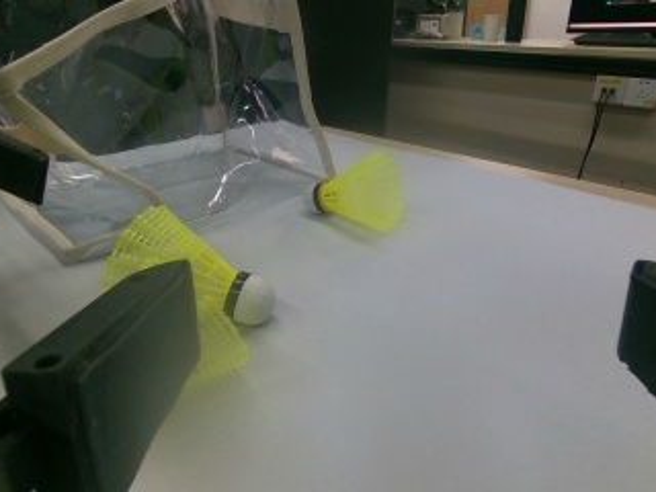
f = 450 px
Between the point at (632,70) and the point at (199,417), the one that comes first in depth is the point at (199,417).
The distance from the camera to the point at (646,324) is three inches.
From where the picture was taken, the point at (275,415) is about eight inches away.
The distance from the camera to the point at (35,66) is nine inches.
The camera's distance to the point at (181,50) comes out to thirteen inches.
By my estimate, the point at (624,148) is fifty inches from the camera.
